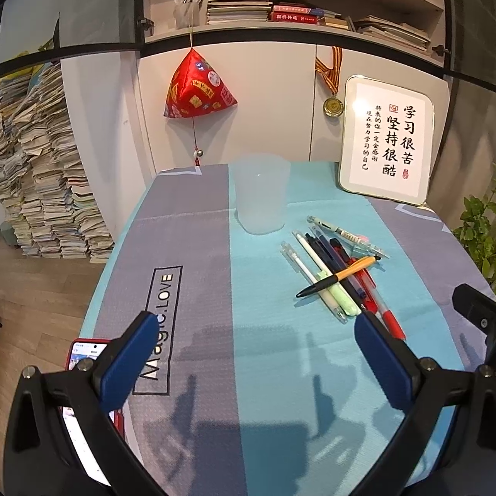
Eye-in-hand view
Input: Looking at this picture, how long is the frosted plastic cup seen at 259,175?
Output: The real-world length of the frosted plastic cup seen at 259,175 comes to approximately 111 millimeters.
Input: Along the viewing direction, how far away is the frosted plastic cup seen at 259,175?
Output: The depth of the frosted plastic cup seen at 259,175 is 272 millimeters.
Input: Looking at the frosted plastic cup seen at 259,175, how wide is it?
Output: Side to side, the width of the frosted plastic cup seen at 259,175 is about 67 millimeters.
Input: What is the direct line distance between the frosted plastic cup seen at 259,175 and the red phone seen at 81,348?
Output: Taking depth into account, the frosted plastic cup seen at 259,175 and the red phone seen at 81,348 are 287 millimeters apart.
